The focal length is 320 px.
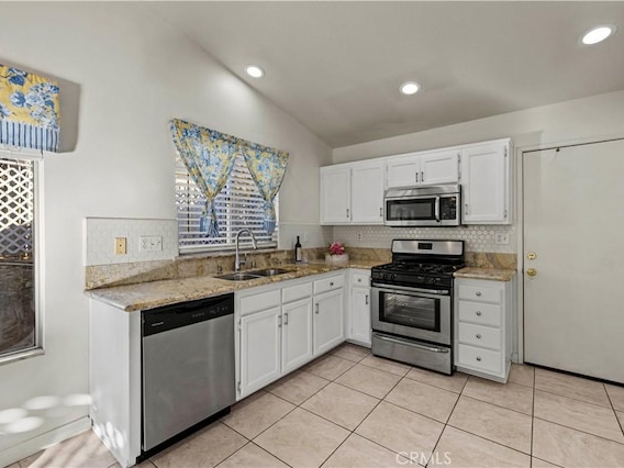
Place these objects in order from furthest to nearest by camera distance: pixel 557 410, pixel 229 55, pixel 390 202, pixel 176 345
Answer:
pixel 390 202 → pixel 229 55 → pixel 557 410 → pixel 176 345

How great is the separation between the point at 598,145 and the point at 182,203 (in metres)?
3.59

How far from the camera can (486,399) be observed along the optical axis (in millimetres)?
2467

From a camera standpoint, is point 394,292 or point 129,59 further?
point 394,292

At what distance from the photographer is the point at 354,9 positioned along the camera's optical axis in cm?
218

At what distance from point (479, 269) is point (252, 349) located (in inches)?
88.3

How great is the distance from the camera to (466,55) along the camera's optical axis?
2450 mm

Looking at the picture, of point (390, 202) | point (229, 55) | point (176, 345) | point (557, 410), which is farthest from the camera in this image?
point (390, 202)

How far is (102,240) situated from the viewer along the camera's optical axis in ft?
7.10

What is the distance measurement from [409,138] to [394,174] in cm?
59

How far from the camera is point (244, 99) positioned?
315 cm

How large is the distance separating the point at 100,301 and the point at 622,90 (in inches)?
168

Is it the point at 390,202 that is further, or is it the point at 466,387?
the point at 390,202

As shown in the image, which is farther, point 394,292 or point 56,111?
point 394,292

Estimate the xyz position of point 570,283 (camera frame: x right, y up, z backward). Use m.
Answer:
(2.33, -0.45, -2.87)

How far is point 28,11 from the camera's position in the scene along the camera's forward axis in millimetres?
1875

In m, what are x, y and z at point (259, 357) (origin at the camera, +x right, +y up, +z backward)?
(-0.40, -0.96, -2.45)

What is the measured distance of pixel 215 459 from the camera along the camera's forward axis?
72.4 inches

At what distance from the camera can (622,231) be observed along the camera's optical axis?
265 cm

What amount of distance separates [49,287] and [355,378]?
239 centimetres

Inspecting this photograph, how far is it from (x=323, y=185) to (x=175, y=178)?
1981 mm

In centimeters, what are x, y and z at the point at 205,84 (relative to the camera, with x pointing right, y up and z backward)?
(-94, 133, -281)

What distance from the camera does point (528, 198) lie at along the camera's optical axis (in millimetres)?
3040
